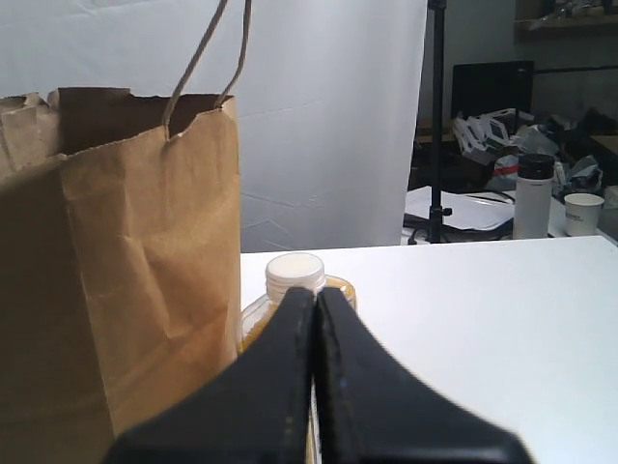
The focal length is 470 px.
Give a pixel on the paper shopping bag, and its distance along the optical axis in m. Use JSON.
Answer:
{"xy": [117, 272], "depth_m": 0.233}

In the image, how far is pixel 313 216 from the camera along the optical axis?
1123mm

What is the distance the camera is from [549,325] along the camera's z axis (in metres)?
0.51

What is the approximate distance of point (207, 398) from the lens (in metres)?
0.07

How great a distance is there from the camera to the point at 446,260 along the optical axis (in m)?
0.67

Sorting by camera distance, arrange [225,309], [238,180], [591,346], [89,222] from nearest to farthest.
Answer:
[89,222], [225,309], [238,180], [591,346]

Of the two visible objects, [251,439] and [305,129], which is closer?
[251,439]

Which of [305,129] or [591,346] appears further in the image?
[305,129]

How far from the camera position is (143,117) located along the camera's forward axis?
396mm

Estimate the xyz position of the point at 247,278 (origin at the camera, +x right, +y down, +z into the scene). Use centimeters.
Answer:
(-8.1, 8.9, 63.7)

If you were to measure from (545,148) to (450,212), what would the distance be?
266.2 centimetres

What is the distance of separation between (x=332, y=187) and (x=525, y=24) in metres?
3.11

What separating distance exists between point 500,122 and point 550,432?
3560 millimetres

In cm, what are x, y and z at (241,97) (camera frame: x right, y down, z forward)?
(-14.1, -24.5, 101.4)

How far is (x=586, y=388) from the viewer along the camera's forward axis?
42.1cm

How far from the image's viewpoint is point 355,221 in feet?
3.71

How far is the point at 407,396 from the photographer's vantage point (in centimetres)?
6.8

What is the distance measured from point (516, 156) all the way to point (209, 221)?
3.15 metres
